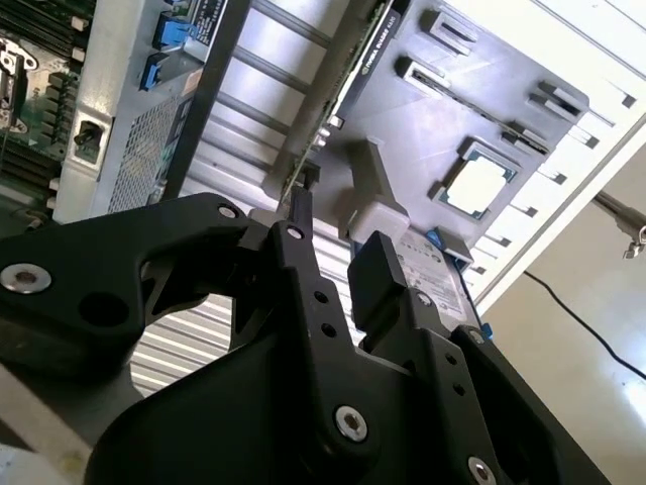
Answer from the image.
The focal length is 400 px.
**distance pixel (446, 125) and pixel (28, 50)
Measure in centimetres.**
~33.4 cm.

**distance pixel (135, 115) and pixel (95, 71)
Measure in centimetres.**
~3.8 cm.

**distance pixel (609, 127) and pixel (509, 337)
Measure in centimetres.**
~149.1 cm.

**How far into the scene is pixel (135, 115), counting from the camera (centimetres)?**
~20.5 cm.

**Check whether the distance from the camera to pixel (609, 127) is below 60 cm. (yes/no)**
Yes.

